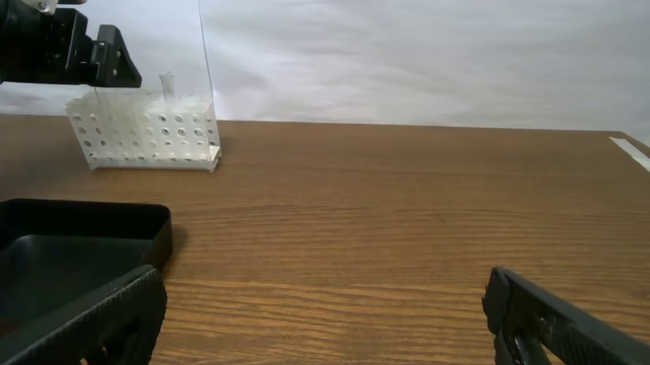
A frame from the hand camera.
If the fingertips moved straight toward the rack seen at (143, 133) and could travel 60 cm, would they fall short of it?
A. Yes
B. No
B
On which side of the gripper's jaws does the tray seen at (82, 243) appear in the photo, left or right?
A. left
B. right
A
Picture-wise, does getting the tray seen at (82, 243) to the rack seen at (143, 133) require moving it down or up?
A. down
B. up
B
